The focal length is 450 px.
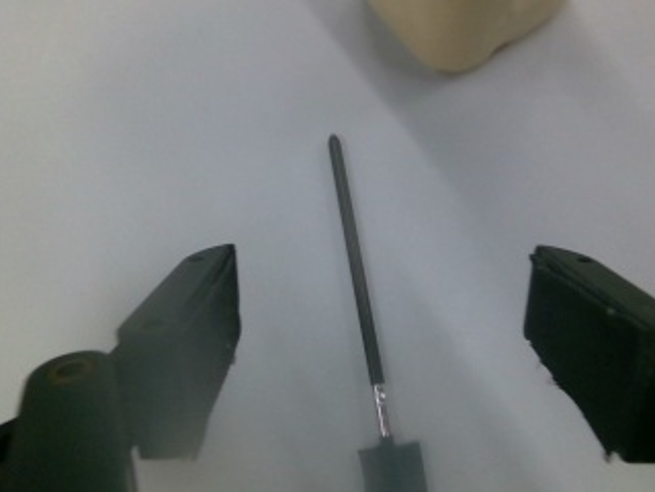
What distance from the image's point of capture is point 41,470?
0.158 ft

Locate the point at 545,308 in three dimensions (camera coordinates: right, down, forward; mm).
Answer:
(45, 13, 90)

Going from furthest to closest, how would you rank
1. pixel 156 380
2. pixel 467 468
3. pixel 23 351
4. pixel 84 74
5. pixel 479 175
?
1. pixel 84 74
2. pixel 23 351
3. pixel 479 175
4. pixel 467 468
5. pixel 156 380

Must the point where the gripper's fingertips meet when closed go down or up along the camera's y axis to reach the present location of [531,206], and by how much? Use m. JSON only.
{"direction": "up", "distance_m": 0.026}

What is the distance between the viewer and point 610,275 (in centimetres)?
8.0

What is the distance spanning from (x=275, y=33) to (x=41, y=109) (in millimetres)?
133

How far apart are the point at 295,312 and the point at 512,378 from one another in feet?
0.314

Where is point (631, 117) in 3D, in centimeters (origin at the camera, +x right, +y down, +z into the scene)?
(13.4, -5.6, 19.0)

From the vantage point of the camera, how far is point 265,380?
0.197m

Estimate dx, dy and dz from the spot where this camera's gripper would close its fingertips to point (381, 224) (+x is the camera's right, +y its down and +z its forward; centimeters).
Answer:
(1.2, -1.8, 8.8)

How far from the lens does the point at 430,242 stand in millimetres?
195

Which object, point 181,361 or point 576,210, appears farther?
point 576,210

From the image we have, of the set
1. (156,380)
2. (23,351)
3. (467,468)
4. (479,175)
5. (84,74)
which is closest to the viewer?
(156,380)

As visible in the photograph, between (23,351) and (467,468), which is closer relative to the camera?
(467,468)

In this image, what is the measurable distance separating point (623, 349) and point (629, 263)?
13.7 centimetres

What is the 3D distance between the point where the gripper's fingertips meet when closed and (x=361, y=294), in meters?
0.083

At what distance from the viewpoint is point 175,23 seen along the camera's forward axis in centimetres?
23.9

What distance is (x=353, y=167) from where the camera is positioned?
0.208 metres

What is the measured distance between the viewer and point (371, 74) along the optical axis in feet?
0.704

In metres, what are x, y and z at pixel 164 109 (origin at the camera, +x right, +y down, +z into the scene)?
(-0.083, -0.070, 0.230)

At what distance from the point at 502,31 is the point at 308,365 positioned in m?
0.164

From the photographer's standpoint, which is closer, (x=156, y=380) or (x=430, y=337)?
(x=156, y=380)

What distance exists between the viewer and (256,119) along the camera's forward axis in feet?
0.723

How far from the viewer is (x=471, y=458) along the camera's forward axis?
0.177 m

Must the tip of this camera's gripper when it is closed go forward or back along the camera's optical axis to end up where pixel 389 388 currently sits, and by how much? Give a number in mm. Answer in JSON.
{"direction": "forward", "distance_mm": 75}

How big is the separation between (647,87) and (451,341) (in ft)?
0.468

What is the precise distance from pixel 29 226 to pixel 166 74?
0.105m
